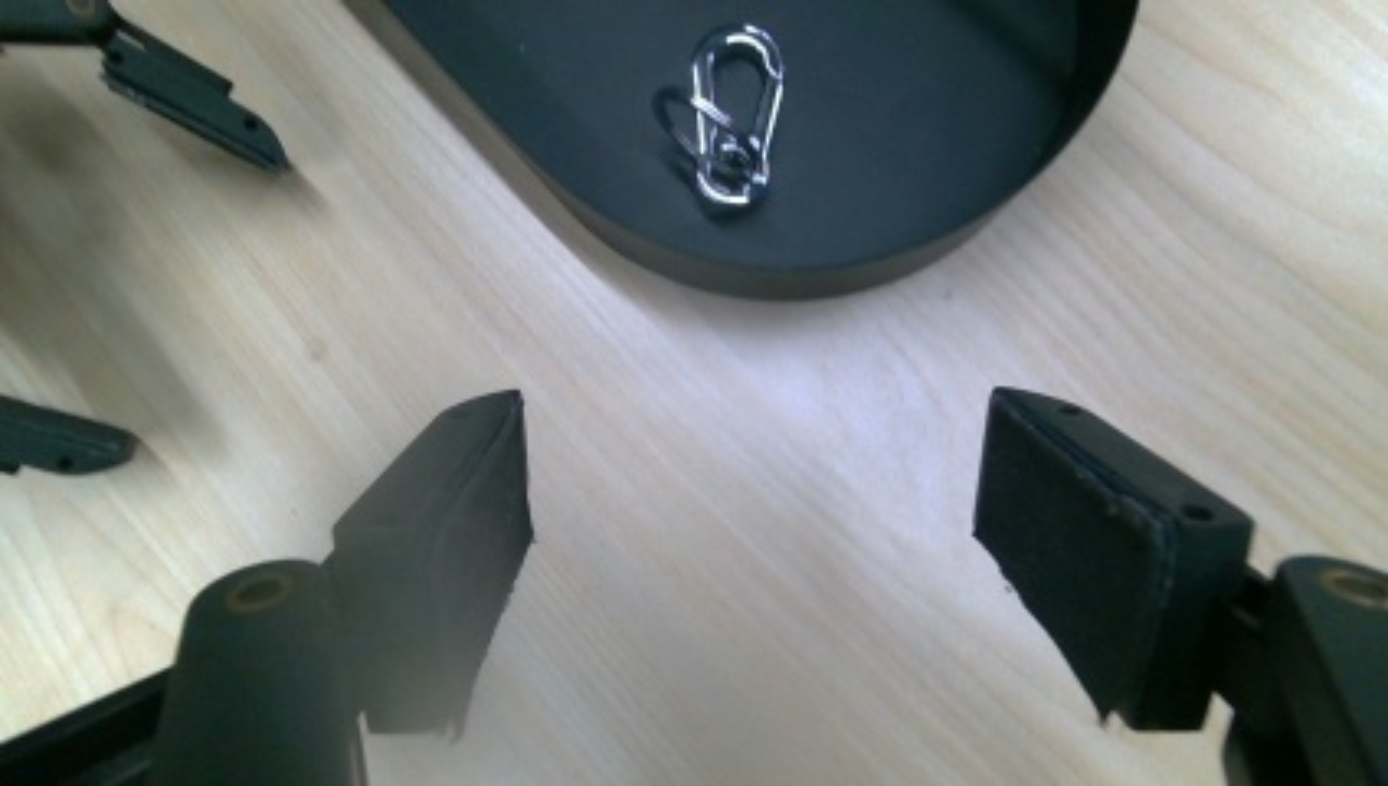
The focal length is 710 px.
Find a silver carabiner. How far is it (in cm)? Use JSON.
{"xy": [731, 155], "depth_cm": 18.2}
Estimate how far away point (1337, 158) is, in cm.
17.6
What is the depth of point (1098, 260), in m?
0.18
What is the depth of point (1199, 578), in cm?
6.7
